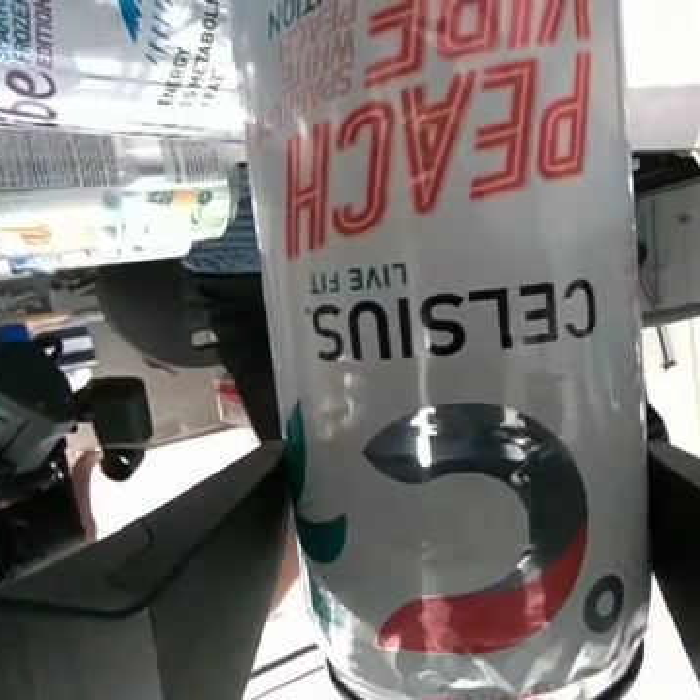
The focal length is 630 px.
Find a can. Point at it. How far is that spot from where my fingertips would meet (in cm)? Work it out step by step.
Where the fingertips would meet: at (454, 466), depth ~ 11.0 cm
Can: at (440, 146), depth ~ 7.3 cm
Ahead = object depth - fingertip depth = 7.3 - 11.0 = -3.7 cm
Right of the fingertips ~ -0.5 cm
Down from the fingertips ~ -4.3 cm
Straight-line distance = sqrt(ahead**2 + right**2 + down**2) = sqrt((-3.7)**2 + (-0.5)**2 + (-4.3)**2) = 5.7 cm
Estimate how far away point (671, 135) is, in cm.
54.8
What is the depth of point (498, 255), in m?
0.075
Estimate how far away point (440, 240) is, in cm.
7.5
